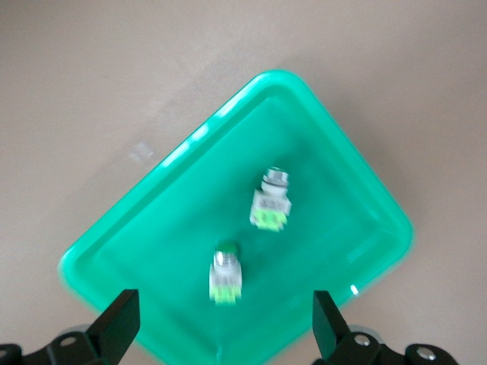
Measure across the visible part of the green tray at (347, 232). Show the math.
True size ≈ 31.6 cm
Opposite edges: (138, 334), (353, 146)
Size in pixels = √((353 - 138)² + (334 - 146)²) = 286 px
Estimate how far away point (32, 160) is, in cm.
32.7
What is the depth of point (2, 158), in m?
0.32
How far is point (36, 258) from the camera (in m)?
0.36
